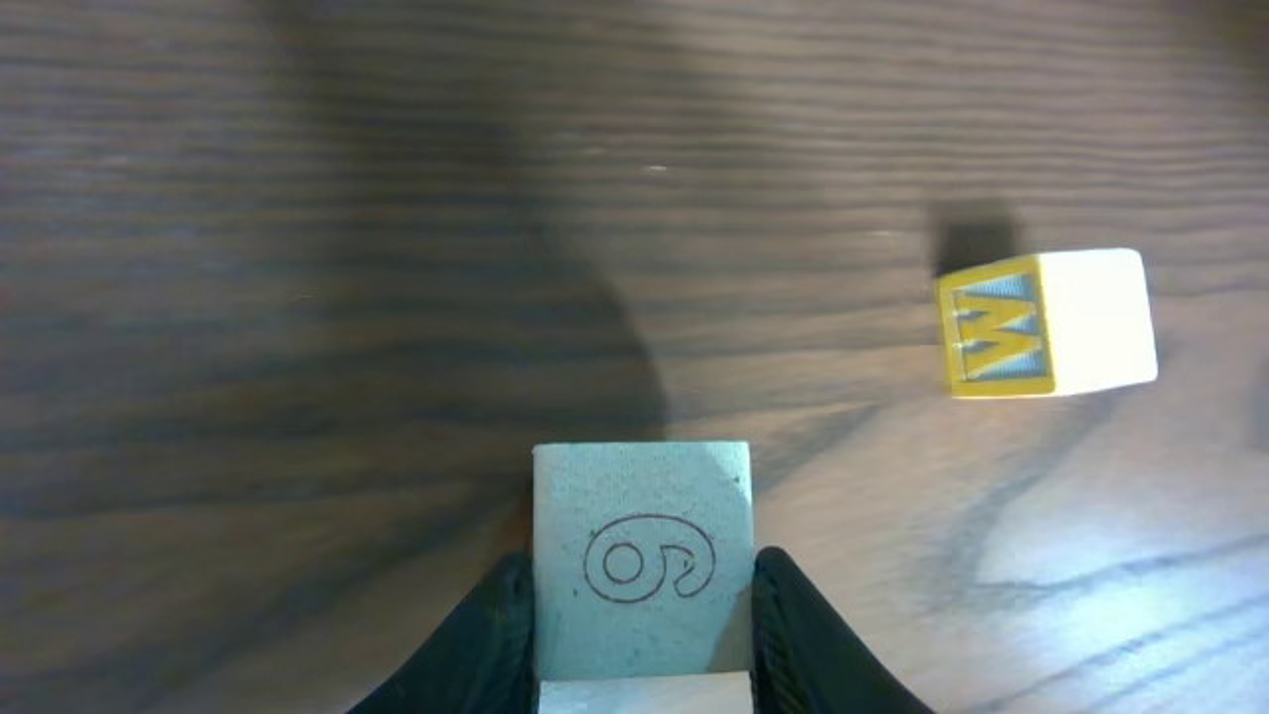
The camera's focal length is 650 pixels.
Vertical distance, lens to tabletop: 4.7 inches
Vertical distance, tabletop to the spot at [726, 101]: 0.0 inches
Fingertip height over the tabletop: 1.1 inches
